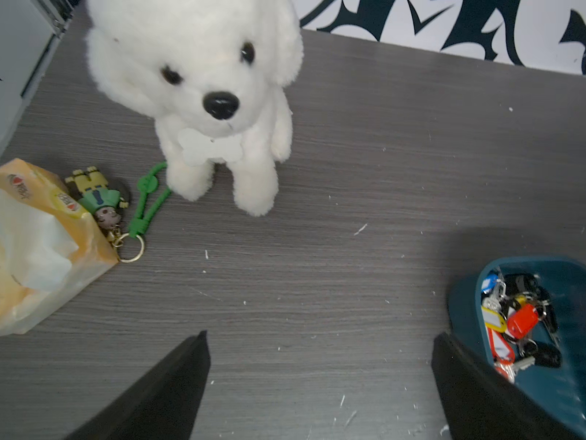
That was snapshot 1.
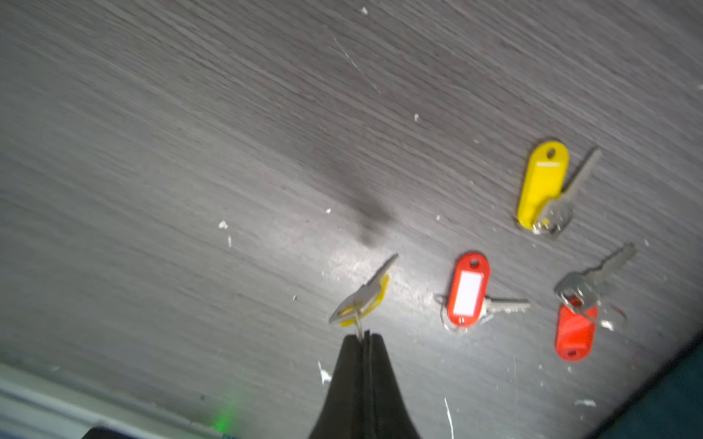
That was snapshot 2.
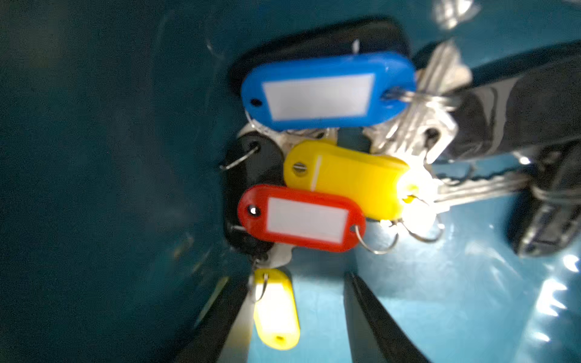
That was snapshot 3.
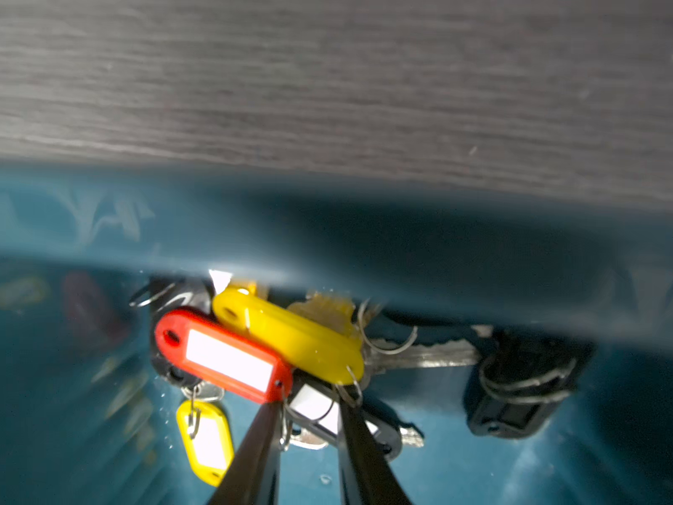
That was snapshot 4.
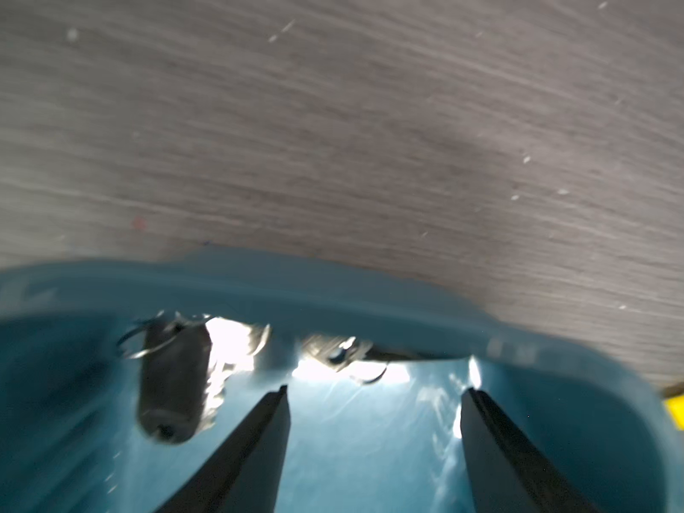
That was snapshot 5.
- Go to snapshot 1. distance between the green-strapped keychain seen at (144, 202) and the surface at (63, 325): 13.3 centimeters.
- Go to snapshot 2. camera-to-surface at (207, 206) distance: 15.5 centimeters.
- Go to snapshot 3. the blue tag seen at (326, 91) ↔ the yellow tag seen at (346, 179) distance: 2.7 centimeters.
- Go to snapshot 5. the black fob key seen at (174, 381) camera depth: 9.9 centimeters.
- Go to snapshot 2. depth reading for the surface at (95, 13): 12.8 centimeters.
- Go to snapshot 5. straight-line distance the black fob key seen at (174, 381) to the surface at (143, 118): 7.8 centimeters.
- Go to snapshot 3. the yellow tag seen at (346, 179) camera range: 6.8 centimeters.
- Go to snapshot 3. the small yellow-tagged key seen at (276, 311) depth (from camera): 9.4 centimeters.
